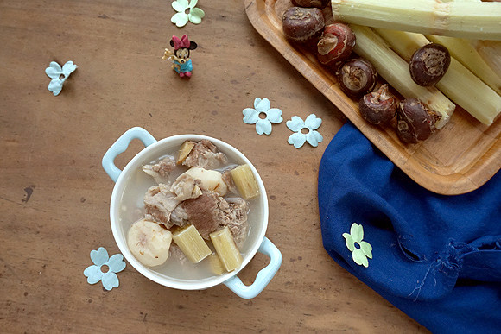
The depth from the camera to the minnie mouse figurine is 27.4 inches.
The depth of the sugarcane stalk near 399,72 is 27.6 inches.
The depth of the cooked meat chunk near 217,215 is 25.1 inches.
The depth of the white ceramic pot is 25.8 inches.
